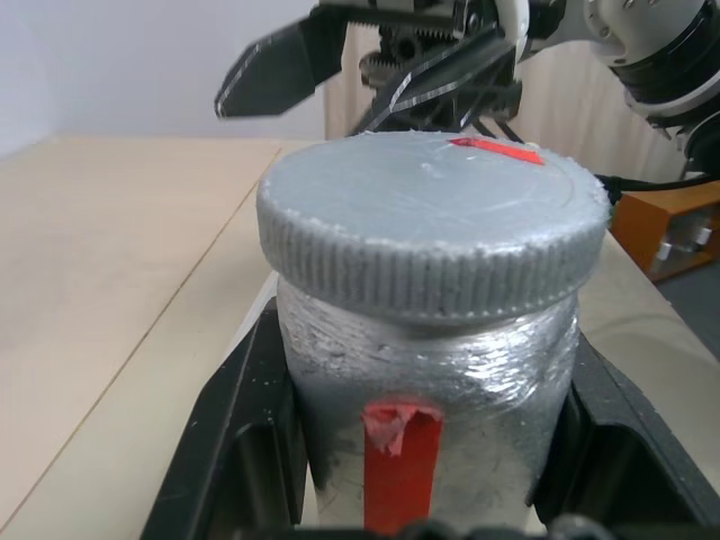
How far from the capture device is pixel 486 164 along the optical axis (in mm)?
66

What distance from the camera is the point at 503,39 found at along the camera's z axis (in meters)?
0.120

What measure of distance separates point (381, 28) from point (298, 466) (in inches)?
6.19

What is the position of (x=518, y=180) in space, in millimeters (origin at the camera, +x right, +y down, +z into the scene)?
(22, -13, 62)

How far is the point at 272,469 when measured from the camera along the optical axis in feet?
0.202

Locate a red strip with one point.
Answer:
[401, 461]

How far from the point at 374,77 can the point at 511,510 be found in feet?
0.526

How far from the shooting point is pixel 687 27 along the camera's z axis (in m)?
0.219

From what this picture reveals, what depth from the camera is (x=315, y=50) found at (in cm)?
16.6

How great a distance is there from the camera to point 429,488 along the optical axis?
62mm

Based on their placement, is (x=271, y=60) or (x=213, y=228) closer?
(x=271, y=60)

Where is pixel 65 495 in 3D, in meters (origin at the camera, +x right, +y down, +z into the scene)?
(-0.148, 0.112, 0.219)

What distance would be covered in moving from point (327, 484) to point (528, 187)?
55 mm

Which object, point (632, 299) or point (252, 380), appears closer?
point (252, 380)

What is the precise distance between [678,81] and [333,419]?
0.280 m

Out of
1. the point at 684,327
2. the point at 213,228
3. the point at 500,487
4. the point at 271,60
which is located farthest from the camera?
the point at 213,228

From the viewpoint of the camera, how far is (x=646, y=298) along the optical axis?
0.347 meters

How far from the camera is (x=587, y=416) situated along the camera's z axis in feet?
0.197
